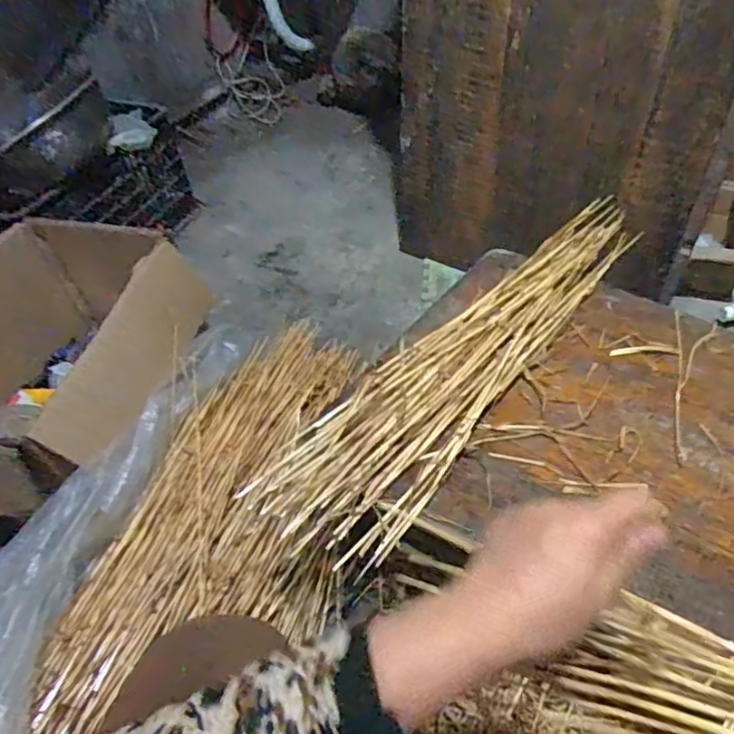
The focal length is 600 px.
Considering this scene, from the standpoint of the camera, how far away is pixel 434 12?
1.151m

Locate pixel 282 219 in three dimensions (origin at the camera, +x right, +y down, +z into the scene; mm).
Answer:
(-220, -404, 1728)

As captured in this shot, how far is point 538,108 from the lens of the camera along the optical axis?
3.678ft

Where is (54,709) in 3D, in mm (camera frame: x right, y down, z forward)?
(-336, 377, 689)

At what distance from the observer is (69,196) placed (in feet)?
4.341

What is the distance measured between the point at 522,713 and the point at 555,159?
3.129ft

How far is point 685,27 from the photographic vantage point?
888mm

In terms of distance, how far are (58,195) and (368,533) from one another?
102.9cm

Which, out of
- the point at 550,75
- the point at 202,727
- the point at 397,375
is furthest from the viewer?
the point at 550,75

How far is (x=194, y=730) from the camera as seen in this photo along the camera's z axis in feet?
0.954

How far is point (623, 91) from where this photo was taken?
39.32 inches

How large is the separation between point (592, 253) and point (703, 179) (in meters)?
0.275

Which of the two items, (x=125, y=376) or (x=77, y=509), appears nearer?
(x=77, y=509)

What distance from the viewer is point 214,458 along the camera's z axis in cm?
92.5

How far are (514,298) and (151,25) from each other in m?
1.747

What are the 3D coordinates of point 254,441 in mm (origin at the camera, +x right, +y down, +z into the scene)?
(-169, 120, 964)

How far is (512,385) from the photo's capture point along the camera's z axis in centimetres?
75.8

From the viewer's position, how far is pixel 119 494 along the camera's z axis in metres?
0.849

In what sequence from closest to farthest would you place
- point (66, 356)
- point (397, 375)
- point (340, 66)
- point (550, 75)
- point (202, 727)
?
point (202, 727) → point (397, 375) → point (550, 75) → point (66, 356) → point (340, 66)

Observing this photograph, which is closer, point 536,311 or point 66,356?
point 536,311

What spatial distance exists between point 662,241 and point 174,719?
1058mm

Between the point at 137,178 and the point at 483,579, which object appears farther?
the point at 137,178

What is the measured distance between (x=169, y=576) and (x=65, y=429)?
32.4 centimetres
